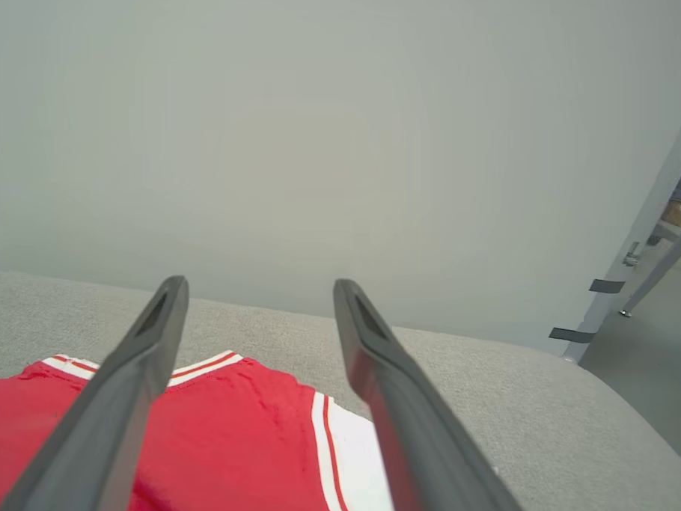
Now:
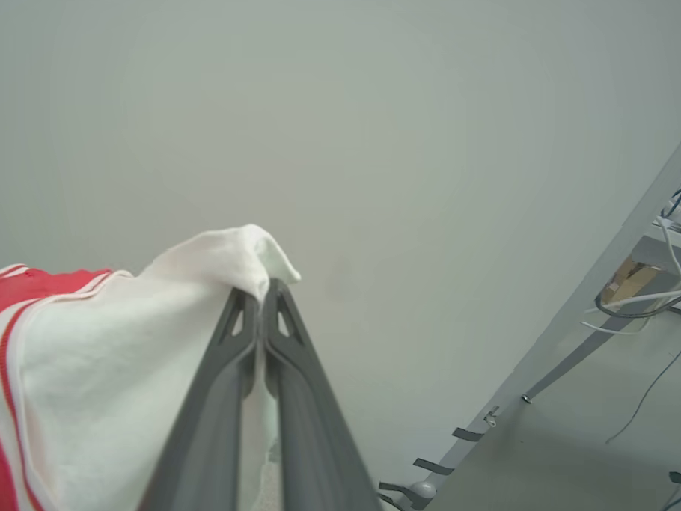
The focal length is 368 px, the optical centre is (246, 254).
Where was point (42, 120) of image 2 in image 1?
[132, 48]
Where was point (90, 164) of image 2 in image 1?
[182, 80]
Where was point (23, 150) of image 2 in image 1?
[116, 85]
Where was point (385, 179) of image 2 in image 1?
[487, 14]
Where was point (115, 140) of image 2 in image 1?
[205, 48]
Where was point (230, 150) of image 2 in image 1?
[322, 26]
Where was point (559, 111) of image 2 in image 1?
out of view
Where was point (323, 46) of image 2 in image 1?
out of view
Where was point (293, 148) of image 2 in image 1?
[387, 5]
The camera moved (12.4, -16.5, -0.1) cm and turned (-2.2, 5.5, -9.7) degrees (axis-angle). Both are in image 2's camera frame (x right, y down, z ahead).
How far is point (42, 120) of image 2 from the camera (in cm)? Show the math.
Same point in image 1: (132, 48)
Lens distortion: small
With the camera's turn undone = (132, 48) rotated by (2.2, -5.5, 9.7) degrees = (129, 2)
Shift in y = 2 − 120 = -118 px
Pixels from centre = 2 − 254 = -252 px
Depth = (focal length × move down − pixels from centre × move ahead) / shift = (368 × (-16.5) − (-252) × (-0.1)) / (-118) = (-6072 − 25.2) / (-118) = -6097.2 / (-118) = 51.7 cm
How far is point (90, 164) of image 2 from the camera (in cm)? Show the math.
Same point in image 1: (182, 80)
Lens distortion: small
With the camera's turn undone = (182, 80) rotated by (2.2, -5.5, 9.7) degrees = (176, 47)
Shift in y = 47 − 164 = -117 px
Pixels from centre = 47 − 254 = -207 px
Depth = (focal length × move down − pixels from centre × move ahead) / shift = (368 × (-16.5) − (-207) × (-0.1)) / (-117) = (-6072 − 20.7) / (-117) = -6092.7 / (-117) = 52.1 cm
